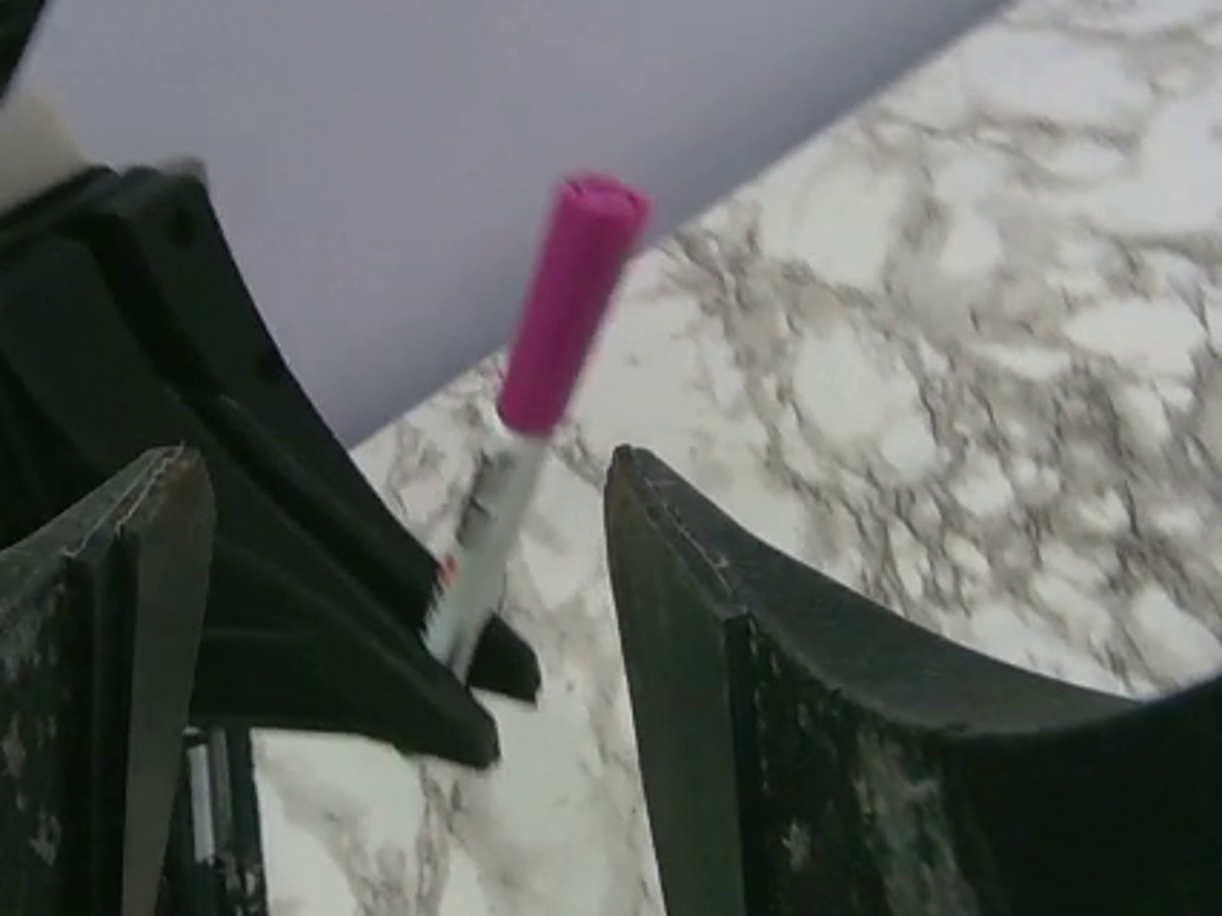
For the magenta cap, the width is 10 millimeters.
